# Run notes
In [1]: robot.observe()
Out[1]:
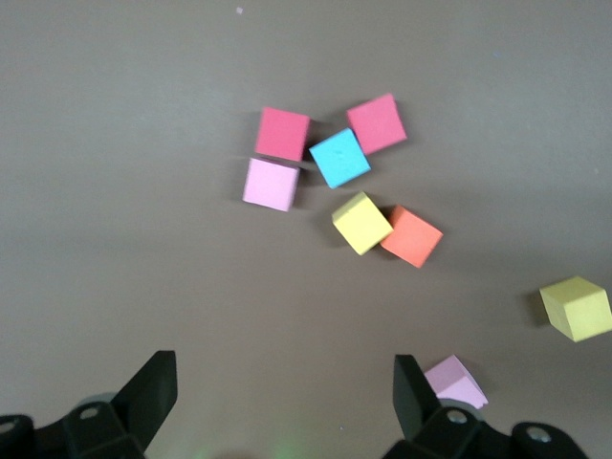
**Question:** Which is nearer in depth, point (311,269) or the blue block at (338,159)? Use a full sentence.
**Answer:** In the comparison between point (311,269) and the blue block at (338,159), the closer to the camera is the blue block at (338,159).

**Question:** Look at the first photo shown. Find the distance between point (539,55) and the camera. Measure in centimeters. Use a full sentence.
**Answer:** Seen from the camera, point (539,55) lies at a depth of 50.4 cm.

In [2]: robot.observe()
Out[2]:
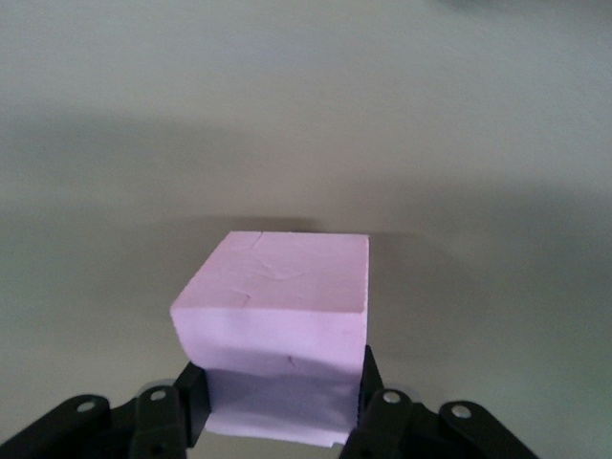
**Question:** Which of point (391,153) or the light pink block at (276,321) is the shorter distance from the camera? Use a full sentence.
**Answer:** Of the light pink block at (276,321) and point (391,153), the one nearer the lens is the light pink block at (276,321).

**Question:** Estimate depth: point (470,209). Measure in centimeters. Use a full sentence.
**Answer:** In this image, the depth of point (470,209) is roughly 20.6 cm.

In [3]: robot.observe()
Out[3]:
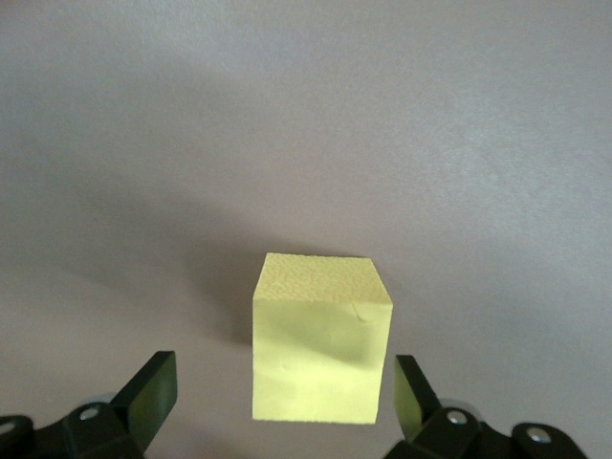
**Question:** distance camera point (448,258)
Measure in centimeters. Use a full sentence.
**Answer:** The camera is separated from point (448,258) by 21.2 cm.

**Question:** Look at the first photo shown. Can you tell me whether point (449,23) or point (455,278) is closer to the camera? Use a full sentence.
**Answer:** Looking at point (449,23) and point (455,278), what sits nearer the lens is point (449,23).

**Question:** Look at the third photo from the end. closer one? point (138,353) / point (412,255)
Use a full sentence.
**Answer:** Between point (138,353) and point (412,255), the one more in the foreground is point (412,255).

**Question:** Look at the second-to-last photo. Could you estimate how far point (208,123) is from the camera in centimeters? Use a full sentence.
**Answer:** Point (208,123) has a depth from the camera of 19.1 cm.

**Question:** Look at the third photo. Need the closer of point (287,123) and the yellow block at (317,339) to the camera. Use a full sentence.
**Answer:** Depth-wise, of point (287,123) and the yellow block at (317,339), the nearer is the yellow block at (317,339).

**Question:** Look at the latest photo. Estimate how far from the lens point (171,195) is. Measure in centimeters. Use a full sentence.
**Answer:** The depth of point (171,195) is 20.2 cm.

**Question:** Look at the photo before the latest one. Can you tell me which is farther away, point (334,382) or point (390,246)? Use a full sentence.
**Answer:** Comparing how far point (334,382) and point (390,246) are from the camera, the farther is point (390,246).

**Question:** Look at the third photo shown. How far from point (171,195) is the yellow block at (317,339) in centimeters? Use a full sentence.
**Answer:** The segment joining the yellow block at (317,339) and point (171,195) has a length of 11.2 cm.

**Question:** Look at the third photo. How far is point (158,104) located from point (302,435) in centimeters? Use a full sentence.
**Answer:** In the real scene, point (158,104) and point (302,435) are separated by 22.2 cm, point to point.

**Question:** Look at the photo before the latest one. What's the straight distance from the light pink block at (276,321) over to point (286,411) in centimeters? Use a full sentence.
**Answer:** The 3D distance between the light pink block at (276,321) and point (286,411) comes to 4.0 cm.

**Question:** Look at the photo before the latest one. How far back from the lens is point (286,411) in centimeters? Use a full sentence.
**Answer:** Point (286,411) sits 13.1 cm from the camera.

